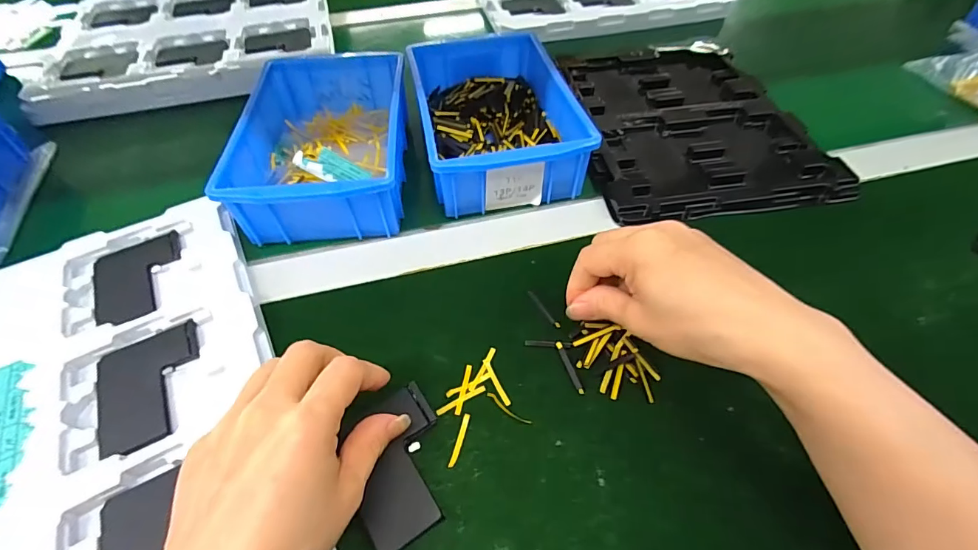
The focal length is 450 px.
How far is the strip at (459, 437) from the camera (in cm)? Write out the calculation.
Edge pixels: (468, 413), (451, 468)
Actual span ≈ 3.4 cm
Span in pixels = √((468 - 451)² + (468 - 413)²) = 58 px
Depth = focal length · actual span / span in pixels = 450 · 3.4 / 58 = 26.4 cm
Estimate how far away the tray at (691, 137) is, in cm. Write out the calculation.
Edge pixels: (593, 185), (839, 158)
Actual span ≈ 25.7 cm
Span in pixels = √((839 - 593)² + (185 - 158)²) = 247 px
Depth = focal length · actual span / span in pixels = 450 · 25.7 / 247 = 46.8 cm
